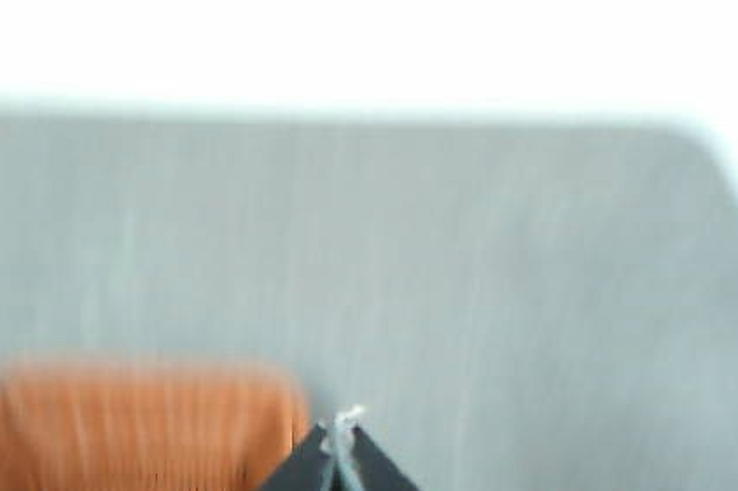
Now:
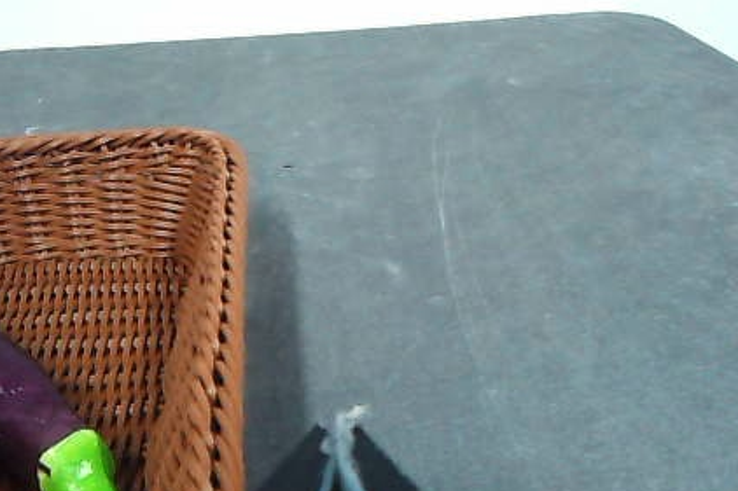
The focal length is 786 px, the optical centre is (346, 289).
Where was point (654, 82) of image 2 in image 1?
[676, 261]
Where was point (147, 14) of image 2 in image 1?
[236, 90]
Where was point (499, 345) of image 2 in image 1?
out of view
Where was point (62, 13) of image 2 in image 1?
[159, 80]
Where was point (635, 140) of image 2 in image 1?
[636, 350]
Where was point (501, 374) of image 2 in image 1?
out of view
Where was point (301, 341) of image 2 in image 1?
out of view
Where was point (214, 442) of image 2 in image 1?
out of view
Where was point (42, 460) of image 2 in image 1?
out of view
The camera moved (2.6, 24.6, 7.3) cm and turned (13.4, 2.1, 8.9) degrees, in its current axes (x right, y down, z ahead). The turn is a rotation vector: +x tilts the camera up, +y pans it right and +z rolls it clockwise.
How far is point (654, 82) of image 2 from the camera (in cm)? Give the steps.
In image 1: (676, 261)
Lens distortion: small
Without the rotation = (676, 261) rotated by (-13.4, -2.1, -8.9) degrees = (652, 396)
Disparity in y = 396 - 82 = 314 px
Pixels from centre = 396 - 289 = 107 px
Depth = (focal length * move down - pixels from centre * move ahead) / disparity = (786 * 24.6 - 107 * 7.3) / 314 = (19335.6 - 781.1) / 314 = 18554.5 / 314 = 59.1 cm
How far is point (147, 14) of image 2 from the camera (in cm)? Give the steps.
In image 1: (236, 90)
Lens distortion: small
Without the rotation = (236, 90) rotated by (-13.4, -2.1, -8.9) degrees = (195, 298)
Disparity in y = 298 - 14 = 284 px
Pixels from centre = 298 - 289 = 9 px
Depth = (focal length * move down - pixels from centre * move ahead) / disparity = (786 * 24.6 - 9 * 7.3) / 284 = (19335.6 - 65.7) / 284 = 19269.9 / 284 = 67.9 cm
